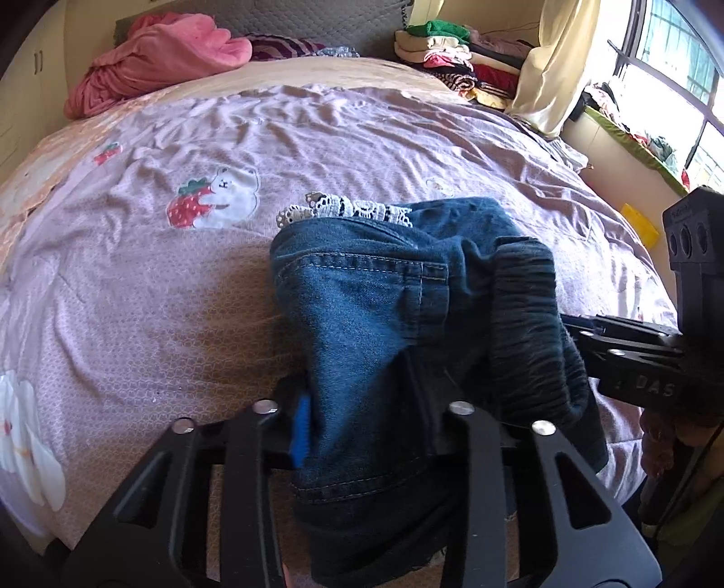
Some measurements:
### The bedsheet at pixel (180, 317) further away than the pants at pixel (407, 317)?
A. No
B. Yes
B

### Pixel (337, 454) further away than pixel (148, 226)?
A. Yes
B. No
B

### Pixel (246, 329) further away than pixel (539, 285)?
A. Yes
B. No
A

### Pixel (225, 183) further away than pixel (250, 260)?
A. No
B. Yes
B

